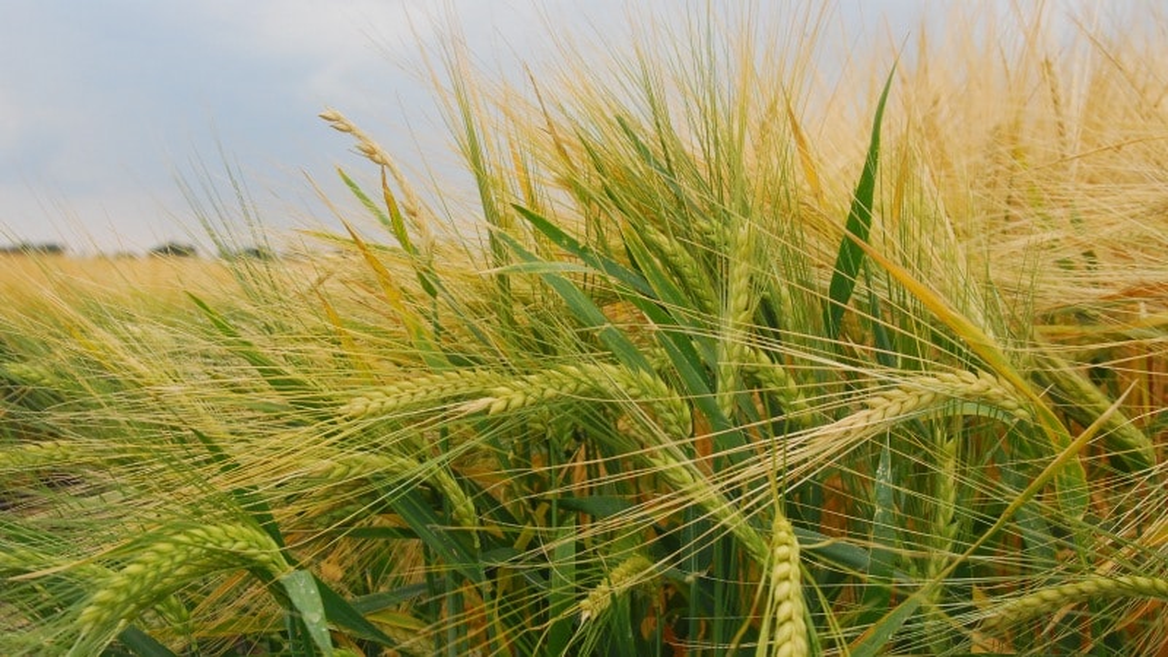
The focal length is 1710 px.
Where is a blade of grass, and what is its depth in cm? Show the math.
Pixel: (1006, 371)
Opposite edges: (857, 240), (1085, 511)
Span in pixels = sqrt((1085 - 857)**2 + (511 - 240)**2) = 354 px
Real span ~ 15.0 cm
Distance = focal length * real span / span in pixels = 1710 * 15.0 / 354 = 72.5 cm
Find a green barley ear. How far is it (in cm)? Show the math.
Pixel: (615, 586)
Opposite edges: (580, 616), (647, 558)
Span in pixels = sqrt((647 - 580)**2 + (616 - 558)**2) = 89 px
Real span ~ 4.0 cm
Distance = focal length * real span / span in pixels = 1710 * 4.0 / 89 = 76.9 cm
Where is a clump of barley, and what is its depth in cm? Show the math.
Pixel: (935, 396)
Opposite edges: (831, 425), (1011, 389)
Span in pixels = sqrt((1011 - 831)**2 + (425 - 389)**2) = 184 px
Real span ~ 7.6 cm
Distance = focal length * real span / span in pixels = 1710 * 7.6 / 184 = 70.6 cm
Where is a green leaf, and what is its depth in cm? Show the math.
Pixel: (856, 227)
Opposite edges: (830, 337), (894, 66)
Span in pixels = sqrt((894 - 830)**2 + (337 - 66)**2) = 278 px
Real span ~ 13.6 cm
Distance = focal length * real span / span in pixels = 1710 * 13.6 / 278 = 83.7 cm
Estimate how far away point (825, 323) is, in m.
0.841
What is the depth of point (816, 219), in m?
0.948
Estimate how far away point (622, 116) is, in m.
0.940
